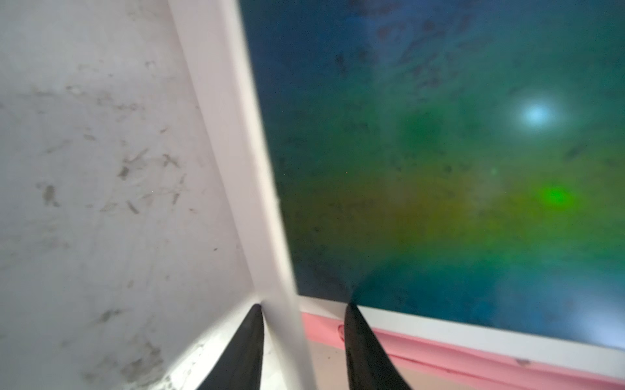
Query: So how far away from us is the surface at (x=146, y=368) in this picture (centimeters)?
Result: 8.3 cm
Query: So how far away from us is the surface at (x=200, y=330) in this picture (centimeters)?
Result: 9.4 cm
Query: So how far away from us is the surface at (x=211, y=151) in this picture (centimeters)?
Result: 9.7 cm
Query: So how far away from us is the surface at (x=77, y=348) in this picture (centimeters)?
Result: 7.1 cm
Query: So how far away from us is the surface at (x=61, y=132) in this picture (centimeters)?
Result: 6.9 cm
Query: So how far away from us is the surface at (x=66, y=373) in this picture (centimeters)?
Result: 7.0 cm
